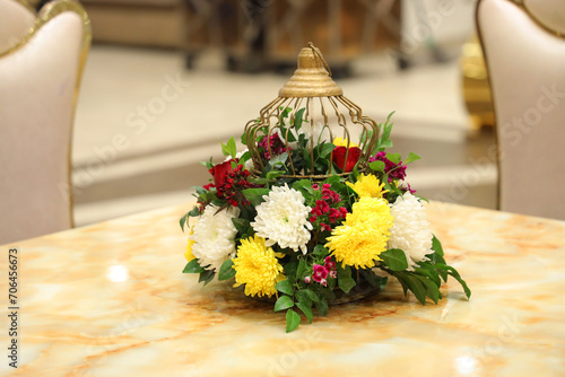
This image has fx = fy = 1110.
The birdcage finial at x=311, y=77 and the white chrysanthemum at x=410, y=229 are 0.23 m apart.
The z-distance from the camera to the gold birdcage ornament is 1.45 m.
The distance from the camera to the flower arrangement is 1.35 m.
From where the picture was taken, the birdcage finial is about 1.42 m away.
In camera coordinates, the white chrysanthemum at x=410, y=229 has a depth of 1.39 m.
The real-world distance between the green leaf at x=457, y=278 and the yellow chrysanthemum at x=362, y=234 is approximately 0.17 m.
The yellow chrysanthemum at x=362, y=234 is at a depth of 1.34 m.
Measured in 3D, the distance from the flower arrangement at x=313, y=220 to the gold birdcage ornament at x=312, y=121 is 0.16 m.
